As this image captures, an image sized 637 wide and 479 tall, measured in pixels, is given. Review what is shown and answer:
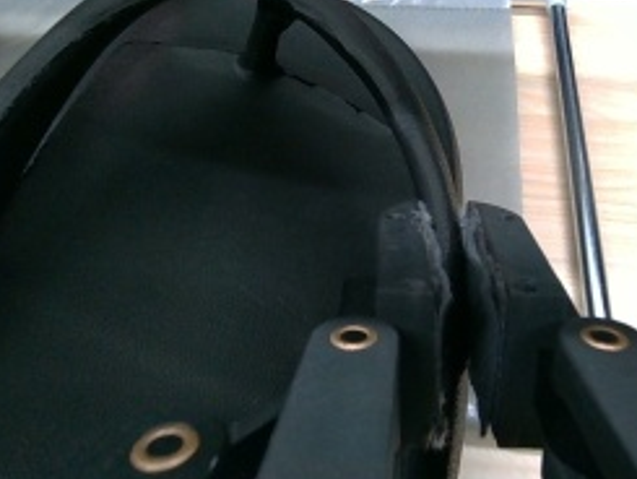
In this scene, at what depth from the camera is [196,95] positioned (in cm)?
19.5

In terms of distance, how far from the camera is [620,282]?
207mm

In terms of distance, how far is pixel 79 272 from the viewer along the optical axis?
0.575ft

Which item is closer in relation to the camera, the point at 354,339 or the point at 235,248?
the point at 354,339

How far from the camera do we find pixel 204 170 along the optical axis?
18.1 cm

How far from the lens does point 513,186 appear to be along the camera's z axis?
23.6 cm

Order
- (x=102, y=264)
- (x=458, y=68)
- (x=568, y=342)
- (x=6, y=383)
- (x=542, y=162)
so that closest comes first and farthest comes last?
(x=568, y=342), (x=6, y=383), (x=102, y=264), (x=542, y=162), (x=458, y=68)

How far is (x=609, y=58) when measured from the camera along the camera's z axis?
291 mm

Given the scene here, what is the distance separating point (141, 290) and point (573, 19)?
29.2 cm

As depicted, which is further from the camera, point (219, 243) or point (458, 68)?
point (458, 68)

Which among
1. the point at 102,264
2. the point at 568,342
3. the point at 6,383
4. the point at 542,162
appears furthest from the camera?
the point at 542,162

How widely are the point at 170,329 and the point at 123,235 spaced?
0.04m

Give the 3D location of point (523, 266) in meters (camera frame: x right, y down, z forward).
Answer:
(0.030, 0.004, 0.080)

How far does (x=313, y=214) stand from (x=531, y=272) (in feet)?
0.32

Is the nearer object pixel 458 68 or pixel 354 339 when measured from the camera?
pixel 354 339

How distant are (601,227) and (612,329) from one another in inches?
7.01

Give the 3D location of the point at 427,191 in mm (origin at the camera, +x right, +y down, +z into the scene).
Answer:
(20, -9, 102)

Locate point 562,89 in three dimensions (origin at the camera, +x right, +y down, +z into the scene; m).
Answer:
(0.122, -0.075, 0.266)

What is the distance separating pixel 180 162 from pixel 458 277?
0.12 metres

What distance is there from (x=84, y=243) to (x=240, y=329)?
6.2 centimetres

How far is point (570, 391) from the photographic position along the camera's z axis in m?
0.06

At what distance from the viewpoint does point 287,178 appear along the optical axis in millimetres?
177

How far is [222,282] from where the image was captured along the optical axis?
0.529ft
